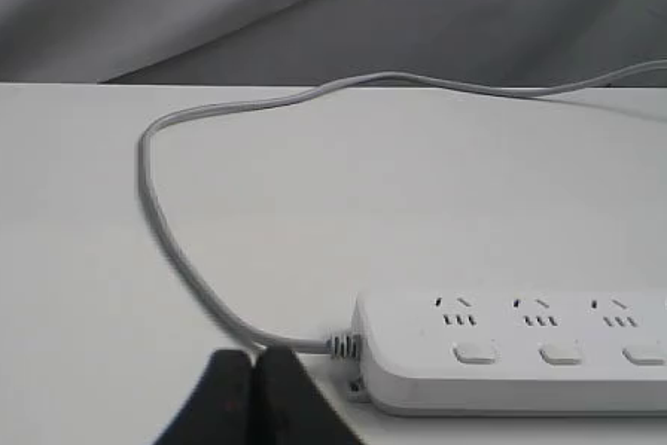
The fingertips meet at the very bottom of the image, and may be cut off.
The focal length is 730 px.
The fingertips would draw even with the power strip near 550,353 after a forward move of 19.8 cm.
The TCP must translate sideways to align with the power strip near 550,353, by 13.7 cm to the right.
